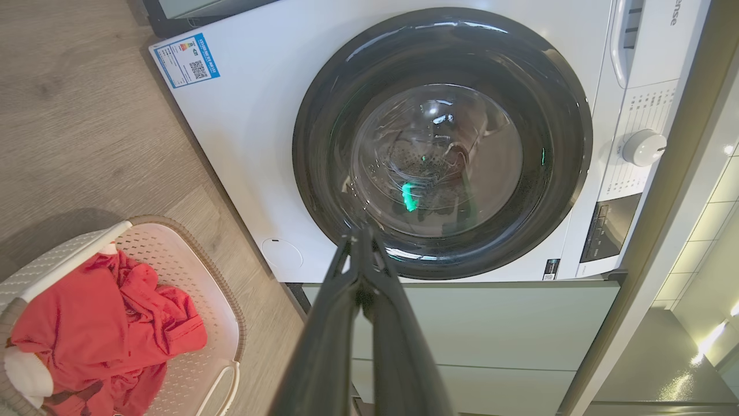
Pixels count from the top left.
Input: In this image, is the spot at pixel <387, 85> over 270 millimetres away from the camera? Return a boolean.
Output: True
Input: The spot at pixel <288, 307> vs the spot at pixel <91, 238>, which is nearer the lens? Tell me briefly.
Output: The spot at pixel <91, 238> is the nearer one.
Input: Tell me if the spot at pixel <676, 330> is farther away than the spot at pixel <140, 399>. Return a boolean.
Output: True
